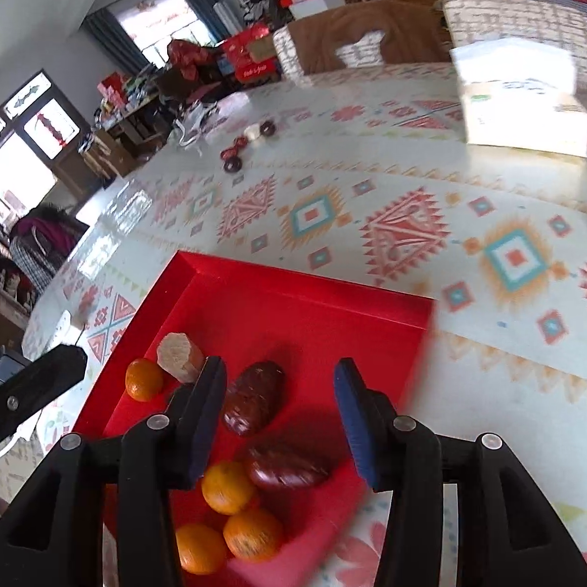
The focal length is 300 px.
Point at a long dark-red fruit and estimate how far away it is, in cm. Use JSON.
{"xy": [254, 398], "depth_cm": 17.2}
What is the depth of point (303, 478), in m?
0.130
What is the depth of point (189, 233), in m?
0.369
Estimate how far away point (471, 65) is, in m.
0.187
